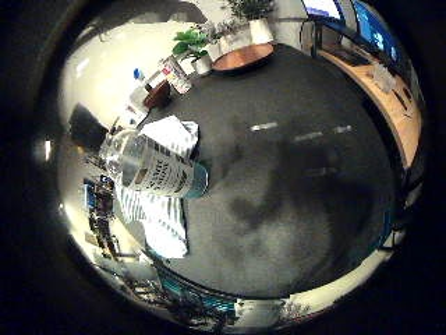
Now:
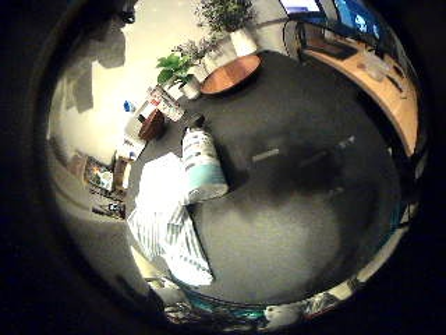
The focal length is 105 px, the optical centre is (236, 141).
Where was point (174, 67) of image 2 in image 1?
[191, 42]
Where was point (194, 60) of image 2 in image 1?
[210, 39]
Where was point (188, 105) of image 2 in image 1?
[197, 80]
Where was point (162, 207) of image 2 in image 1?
hidden
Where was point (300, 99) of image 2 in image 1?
[304, 86]
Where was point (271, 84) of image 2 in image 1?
[279, 70]
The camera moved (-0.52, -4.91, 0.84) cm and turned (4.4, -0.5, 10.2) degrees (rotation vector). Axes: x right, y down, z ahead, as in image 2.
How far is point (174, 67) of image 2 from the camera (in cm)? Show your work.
Match in image 1: (191, 42)
Lens distortion: too large to triangulate
Depth by eye ≈ 30.8 cm
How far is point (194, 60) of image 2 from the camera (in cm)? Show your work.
Match in image 1: (210, 39)
Lens distortion: too large to triangulate
Depth by eye ≈ 41.0 cm
